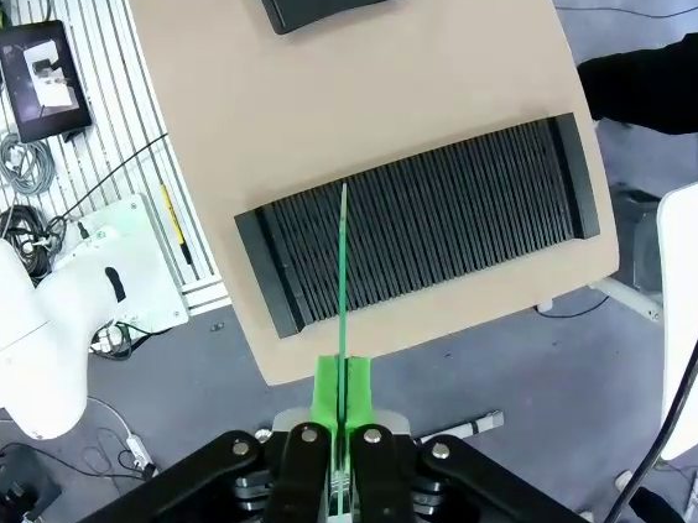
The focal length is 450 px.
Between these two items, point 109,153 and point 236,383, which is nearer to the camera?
point 109,153

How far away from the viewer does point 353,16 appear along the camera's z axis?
542mm

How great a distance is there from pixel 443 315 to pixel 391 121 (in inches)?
11.27

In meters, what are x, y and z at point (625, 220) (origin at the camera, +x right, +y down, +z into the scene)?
(0.822, -0.121, 1.135)

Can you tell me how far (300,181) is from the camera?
0.59m

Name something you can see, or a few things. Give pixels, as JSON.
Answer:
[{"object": "held BCB", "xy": [343, 265]}]

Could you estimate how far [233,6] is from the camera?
0.53m

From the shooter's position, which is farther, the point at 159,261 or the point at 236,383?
the point at 236,383

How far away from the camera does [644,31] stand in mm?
1325

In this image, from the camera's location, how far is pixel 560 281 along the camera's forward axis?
629 millimetres

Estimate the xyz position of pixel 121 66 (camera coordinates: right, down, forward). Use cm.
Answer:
(-40.5, -35.3, 66.8)

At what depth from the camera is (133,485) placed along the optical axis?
1.76 m

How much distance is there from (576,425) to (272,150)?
71.92 inches

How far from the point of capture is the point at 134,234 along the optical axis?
0.72m

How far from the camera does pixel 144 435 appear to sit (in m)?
1.69

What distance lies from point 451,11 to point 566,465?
2000 millimetres

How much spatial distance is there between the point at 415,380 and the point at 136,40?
144.0 cm

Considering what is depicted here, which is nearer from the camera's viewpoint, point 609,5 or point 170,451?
point 609,5
